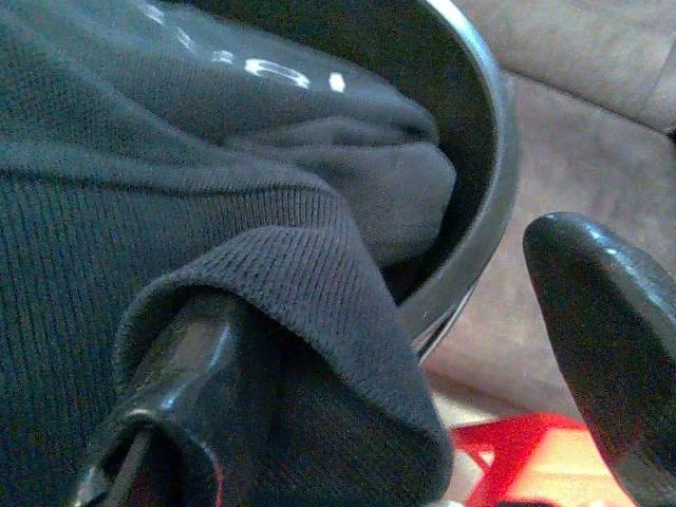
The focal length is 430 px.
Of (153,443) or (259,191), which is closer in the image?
(153,443)

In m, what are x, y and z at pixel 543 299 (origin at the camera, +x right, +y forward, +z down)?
(0.046, 0.095, 0.012)

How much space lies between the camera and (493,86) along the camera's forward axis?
18.6 centimetres

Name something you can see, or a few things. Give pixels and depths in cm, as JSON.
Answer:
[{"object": "garment", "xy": [264, 286], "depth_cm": 6.2}]

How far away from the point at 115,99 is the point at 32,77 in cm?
1.6

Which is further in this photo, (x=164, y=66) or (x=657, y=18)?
(x=657, y=18)

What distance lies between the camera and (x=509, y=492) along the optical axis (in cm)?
37.5

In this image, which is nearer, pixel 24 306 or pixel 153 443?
pixel 153 443

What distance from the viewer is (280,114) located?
0.492 feet

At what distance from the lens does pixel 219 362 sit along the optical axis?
0.182ft

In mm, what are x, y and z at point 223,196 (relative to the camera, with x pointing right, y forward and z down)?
(-26, 96, -11)

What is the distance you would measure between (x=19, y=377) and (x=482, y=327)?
0.492 metres

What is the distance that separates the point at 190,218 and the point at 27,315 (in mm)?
34

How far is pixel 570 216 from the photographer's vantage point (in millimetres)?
91

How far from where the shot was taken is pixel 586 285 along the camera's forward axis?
7.6 centimetres

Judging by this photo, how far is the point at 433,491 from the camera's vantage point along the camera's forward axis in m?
0.070

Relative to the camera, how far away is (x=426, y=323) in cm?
11.6

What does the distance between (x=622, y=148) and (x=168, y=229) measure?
743mm
